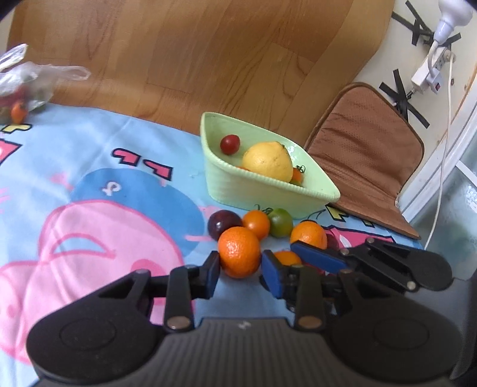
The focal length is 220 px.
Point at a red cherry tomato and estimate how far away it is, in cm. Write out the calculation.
Position in the image: (230, 144)
Opposite edges: (219, 146), (240, 143)
Apparent size = √((240 - 219)² + (146 - 143)²) = 21 px
Real size ≈ 2.9 cm
Distance = focal length × real size / apparent size = 220 × 2.9 / 21 = 30.4 cm
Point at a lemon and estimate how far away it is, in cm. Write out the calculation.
Position in the image: (266, 161)
Opposite edges: (245, 152), (292, 165)
Apparent size = √((292 - 245)² + (165 - 152)²) = 49 px
Real size ≈ 5.9 cm
Distance = focal length × real size / apparent size = 220 × 5.9 / 49 = 26.5 cm
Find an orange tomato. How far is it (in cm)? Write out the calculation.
Position in the image: (255, 223)
Opposite edges: (246, 213), (269, 233)
Apparent size = √((269 - 246)² + (233 - 213)²) = 30 px
Real size ≈ 2.7 cm
Distance = focal length × real size / apparent size = 220 × 2.7 / 30 = 19.8 cm
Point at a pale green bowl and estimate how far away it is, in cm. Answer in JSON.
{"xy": [268, 190], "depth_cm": 21.0}
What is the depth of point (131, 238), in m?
0.15
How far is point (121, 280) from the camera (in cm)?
8.1
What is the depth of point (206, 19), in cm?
25.1
